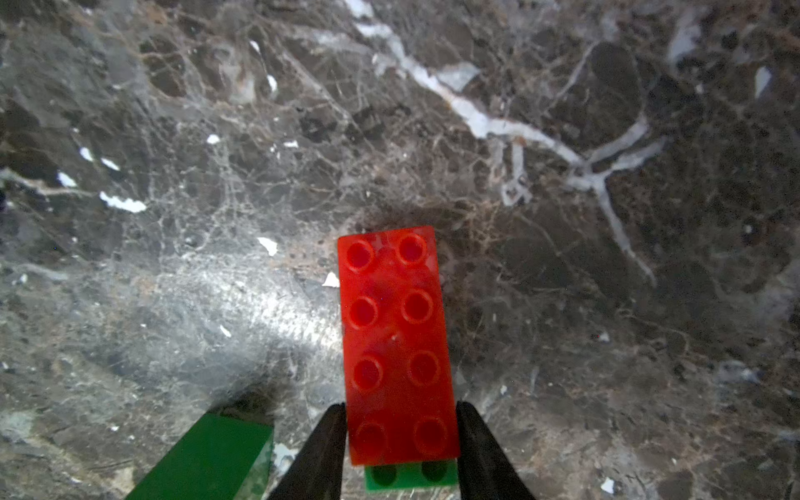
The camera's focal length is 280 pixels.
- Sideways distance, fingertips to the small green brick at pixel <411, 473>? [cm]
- right 0.4 centimetres
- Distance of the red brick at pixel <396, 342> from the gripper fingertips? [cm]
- about 2.8 centimetres
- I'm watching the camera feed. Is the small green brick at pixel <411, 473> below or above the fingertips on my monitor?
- below
